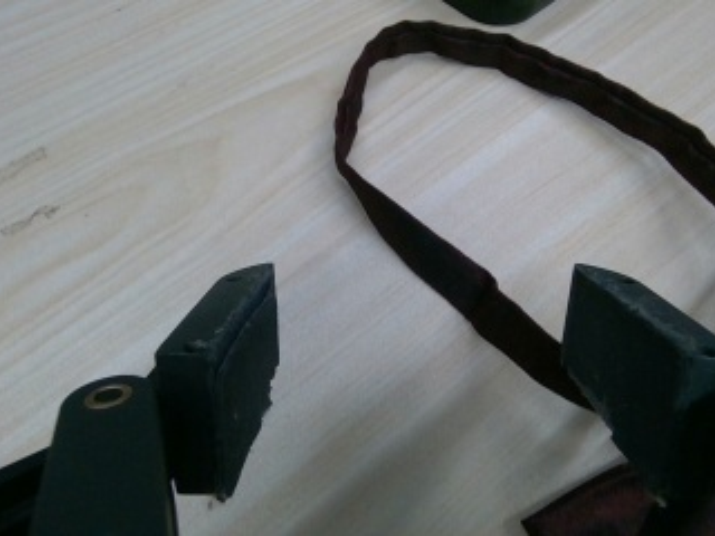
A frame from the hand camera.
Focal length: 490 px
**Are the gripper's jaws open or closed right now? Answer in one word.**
Open

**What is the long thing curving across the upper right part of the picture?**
A dark fabric strap

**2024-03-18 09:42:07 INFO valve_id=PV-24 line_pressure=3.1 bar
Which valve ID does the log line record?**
PV-24

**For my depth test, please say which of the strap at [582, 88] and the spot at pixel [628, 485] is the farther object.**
The strap at [582, 88]

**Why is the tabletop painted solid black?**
It isn't; it's pale wood-grain.

